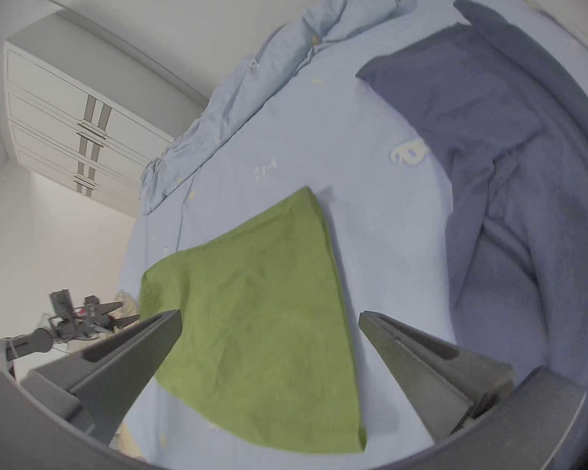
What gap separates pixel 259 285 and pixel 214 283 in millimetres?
79

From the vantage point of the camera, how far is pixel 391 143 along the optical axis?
0.646ft

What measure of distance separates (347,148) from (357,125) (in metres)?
0.041

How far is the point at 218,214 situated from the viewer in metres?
0.365

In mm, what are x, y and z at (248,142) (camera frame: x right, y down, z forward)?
(-100, -207, 401)

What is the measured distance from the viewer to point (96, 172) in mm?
1139

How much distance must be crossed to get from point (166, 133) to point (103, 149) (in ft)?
2.028

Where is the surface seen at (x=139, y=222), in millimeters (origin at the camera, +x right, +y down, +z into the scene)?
(-911, -62, 944)

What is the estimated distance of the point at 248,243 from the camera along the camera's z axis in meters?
0.251

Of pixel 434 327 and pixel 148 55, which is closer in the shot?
pixel 434 327

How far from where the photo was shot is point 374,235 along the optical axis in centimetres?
18.1

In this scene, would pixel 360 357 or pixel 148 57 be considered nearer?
pixel 360 357

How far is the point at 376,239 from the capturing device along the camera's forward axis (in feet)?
0.588

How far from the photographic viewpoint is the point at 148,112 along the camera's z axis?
86.6 cm

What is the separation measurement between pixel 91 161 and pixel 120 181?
0.321 metres

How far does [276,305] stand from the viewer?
19.4 centimetres

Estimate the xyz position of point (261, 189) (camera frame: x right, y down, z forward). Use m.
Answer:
(-0.052, -0.074, 0.309)

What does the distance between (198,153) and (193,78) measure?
1.100 meters

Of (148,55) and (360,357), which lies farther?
(148,55)

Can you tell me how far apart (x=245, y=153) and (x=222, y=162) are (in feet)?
0.327

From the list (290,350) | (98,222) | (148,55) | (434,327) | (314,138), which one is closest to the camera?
(434,327)

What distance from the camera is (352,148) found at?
22.8 cm

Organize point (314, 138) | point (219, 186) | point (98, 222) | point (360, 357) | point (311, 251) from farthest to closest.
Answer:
point (98, 222)
point (219, 186)
point (314, 138)
point (311, 251)
point (360, 357)
